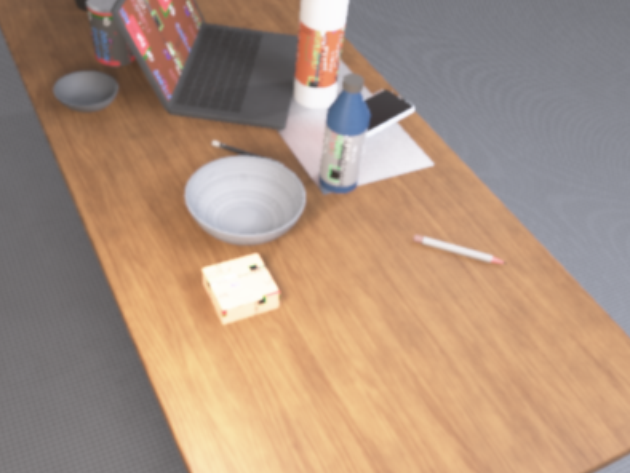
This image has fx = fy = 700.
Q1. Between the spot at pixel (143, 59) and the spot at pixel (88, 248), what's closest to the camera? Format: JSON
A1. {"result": "spot at pixel (143, 59)"}

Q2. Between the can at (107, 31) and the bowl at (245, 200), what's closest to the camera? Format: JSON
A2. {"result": "bowl"}

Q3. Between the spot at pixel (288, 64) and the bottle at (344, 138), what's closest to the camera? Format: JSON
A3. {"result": "bottle at (344, 138)"}

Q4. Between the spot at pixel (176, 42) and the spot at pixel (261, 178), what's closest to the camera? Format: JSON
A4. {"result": "spot at pixel (261, 178)"}

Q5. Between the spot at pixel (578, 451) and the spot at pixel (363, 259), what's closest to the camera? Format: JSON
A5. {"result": "spot at pixel (578, 451)"}

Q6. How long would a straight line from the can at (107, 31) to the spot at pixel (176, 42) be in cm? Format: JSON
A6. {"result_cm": 11.8}

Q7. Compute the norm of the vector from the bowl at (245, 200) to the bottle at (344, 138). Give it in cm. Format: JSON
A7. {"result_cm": 17.9}

